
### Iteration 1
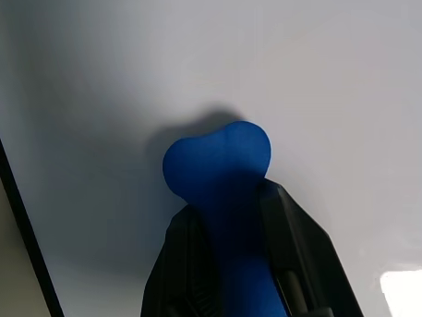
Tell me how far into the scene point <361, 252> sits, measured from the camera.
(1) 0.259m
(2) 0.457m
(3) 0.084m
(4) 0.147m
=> 4
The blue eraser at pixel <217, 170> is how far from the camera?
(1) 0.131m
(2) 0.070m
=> 1
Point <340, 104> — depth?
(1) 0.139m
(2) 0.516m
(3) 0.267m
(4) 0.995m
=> 1
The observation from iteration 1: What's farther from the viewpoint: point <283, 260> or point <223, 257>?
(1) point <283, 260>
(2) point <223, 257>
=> 2

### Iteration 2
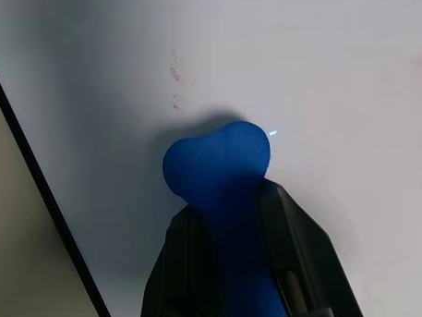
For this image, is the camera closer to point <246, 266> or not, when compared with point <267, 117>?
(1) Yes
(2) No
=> 1
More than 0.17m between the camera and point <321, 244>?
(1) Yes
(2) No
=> 2
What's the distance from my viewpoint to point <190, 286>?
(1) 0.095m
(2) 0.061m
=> 1
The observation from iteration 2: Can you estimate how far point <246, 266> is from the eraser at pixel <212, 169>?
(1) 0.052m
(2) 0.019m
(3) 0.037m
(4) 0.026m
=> 3
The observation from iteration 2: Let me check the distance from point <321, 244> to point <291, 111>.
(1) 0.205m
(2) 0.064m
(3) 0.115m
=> 2
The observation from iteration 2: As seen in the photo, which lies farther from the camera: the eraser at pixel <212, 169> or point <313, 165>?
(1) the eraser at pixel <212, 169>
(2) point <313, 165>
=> 2
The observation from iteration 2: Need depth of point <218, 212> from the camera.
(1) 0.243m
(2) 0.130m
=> 2
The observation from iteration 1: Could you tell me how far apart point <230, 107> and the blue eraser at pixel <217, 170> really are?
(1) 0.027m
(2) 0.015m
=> 1
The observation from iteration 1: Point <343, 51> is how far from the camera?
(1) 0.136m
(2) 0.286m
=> 1
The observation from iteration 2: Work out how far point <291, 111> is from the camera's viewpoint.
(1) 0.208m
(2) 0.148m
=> 2
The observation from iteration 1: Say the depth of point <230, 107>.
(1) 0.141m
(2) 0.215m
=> 1
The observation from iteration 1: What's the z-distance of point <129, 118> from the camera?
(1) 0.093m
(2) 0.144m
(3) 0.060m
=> 2
